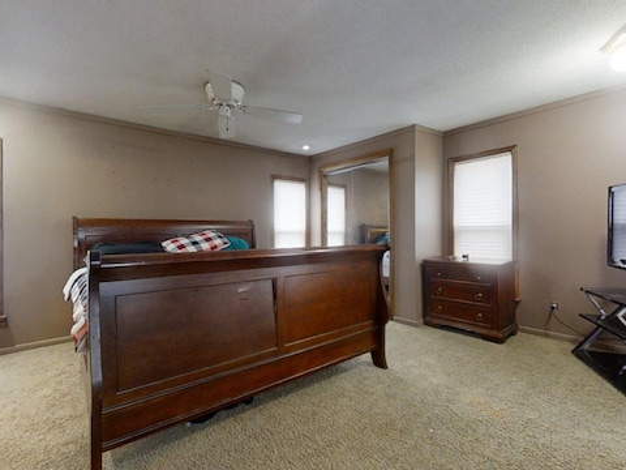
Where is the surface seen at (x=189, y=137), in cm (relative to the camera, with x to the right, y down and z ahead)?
(-164, -128, 395)

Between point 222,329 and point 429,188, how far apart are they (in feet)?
10.5

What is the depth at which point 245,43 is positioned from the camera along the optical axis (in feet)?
6.87

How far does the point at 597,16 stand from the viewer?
6.53 ft

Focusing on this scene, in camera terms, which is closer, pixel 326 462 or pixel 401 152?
pixel 326 462

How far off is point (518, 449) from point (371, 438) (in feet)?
2.47

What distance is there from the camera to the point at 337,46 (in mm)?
2182

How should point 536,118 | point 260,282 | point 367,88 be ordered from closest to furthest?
point 260,282
point 367,88
point 536,118

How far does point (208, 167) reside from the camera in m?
4.14

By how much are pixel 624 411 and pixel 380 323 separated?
1.54m

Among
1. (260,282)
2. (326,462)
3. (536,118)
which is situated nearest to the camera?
(326,462)

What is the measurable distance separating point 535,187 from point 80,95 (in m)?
4.70

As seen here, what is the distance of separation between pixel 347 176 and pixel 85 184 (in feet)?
11.6

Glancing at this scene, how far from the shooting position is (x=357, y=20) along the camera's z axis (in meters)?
1.92

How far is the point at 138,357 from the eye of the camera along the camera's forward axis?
4.82ft

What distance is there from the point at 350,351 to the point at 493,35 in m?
2.45

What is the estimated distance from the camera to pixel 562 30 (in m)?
2.12

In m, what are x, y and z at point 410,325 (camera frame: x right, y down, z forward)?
(1.16, 1.11, 3.85)

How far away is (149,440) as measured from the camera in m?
1.66

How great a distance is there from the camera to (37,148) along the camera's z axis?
2919 mm

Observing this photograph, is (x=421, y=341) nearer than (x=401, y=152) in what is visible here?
Yes

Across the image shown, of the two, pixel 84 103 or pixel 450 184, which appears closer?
pixel 84 103

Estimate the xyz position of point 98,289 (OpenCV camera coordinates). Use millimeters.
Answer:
(-980, 247, 1331)
